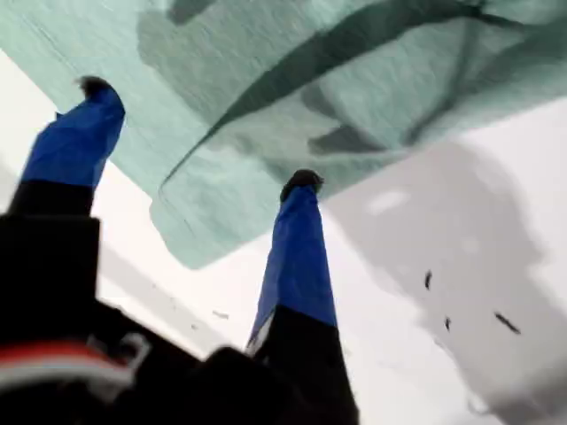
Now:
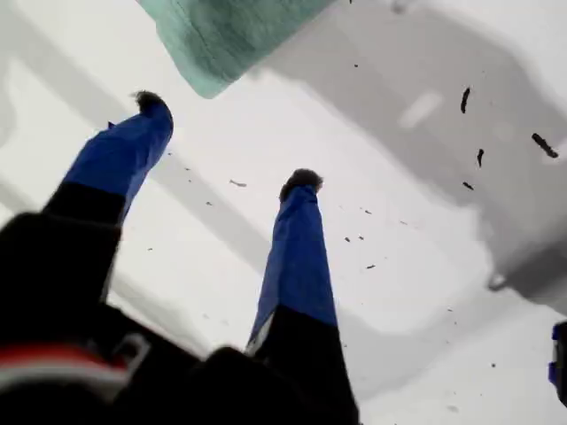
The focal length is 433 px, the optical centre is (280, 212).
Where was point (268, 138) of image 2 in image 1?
[247, 283]
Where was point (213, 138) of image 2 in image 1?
[195, 278]
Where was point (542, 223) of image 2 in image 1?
[512, 378]
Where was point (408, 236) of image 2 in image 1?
[387, 373]
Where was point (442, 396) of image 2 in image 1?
out of view
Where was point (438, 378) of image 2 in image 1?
out of view
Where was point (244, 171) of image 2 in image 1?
[226, 305]
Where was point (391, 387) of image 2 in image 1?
out of view
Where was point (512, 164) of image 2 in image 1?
[477, 330]
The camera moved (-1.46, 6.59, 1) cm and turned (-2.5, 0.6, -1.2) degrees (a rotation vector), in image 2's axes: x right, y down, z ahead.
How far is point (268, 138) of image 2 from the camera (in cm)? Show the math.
In image 1: (247, 283)
Lens distortion: small
Without the rotation = (247, 283) rotated by (2.5, -0.6, 1.2) degrees = (241, 263)
Disparity in y = 263 - 138 = 125 px
Pixels from centre = 263 - 212 = 51 px
Depth = (focal length * move down - pixels from centre * move ahead) / disparity = (433 * 6.59 - 51 * 1) / 125 = (2853.47 - 51) / 125 = 2802.47 / 125 = 22.4 cm
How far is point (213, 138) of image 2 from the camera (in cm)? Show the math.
In image 1: (195, 278)
Lens distortion: small
Without the rotation = (195, 278) rotated by (2.5, -0.6, 1.2) degrees = (190, 257)
Disparity in y = 257 - 138 = 119 px
Pixels from centre = 257 - 212 = 45 px
Depth = (focal length * move down - pixels from centre * move ahead) / disparity = (433 * 6.59 - 45 * 1) / 119 = (2853.47 - 45) / 119 = 2808.47 / 119 = 23.6 cm
